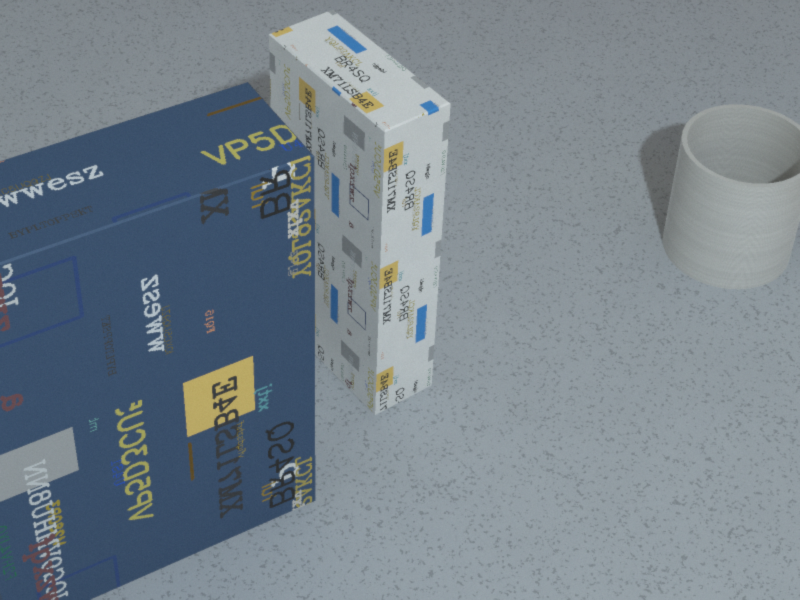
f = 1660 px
closer to viewer the box at x=368, y=202 vs the spot at pixel x=318, y=359: The box at x=368, y=202
estimated depth of the spot at pixel x=622, y=556: 82 cm
the spot at pixel x=230, y=238 depth estimate: 69 cm
